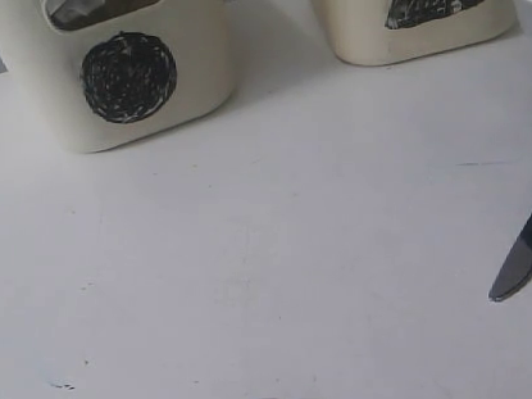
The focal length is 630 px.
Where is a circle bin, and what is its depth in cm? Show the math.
Location: (117, 69)
Opposite edges: (12, 75), (233, 75)
Size in pixels = 233 - 12 = 221 px
Physical size: about 15.9 cm
Distance = focal length * physical size / size in pixels = 630 * 15.9 / 221 = 45.3 cm
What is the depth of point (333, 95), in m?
0.48
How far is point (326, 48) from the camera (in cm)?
54.3
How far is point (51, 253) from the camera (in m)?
0.41
